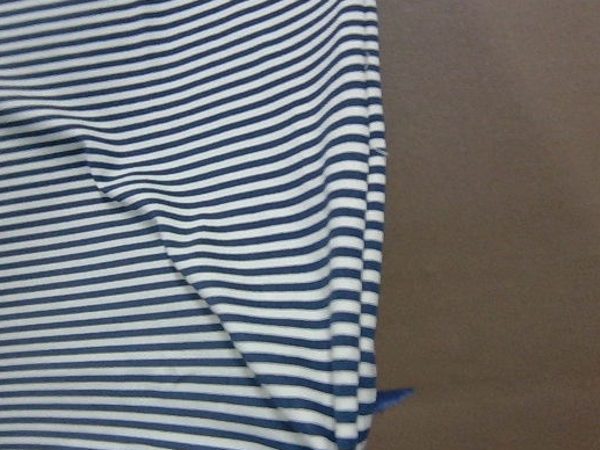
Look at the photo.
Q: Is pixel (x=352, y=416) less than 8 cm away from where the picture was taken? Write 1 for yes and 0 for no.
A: 0
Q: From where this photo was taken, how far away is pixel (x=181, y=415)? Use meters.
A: 0.222 m
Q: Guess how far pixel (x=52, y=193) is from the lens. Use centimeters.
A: 25.1 cm
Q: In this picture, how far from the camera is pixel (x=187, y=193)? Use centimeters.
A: 23.8 cm
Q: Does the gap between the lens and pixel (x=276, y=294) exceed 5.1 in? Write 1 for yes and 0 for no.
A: 1
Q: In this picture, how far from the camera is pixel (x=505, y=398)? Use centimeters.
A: 24.6 cm
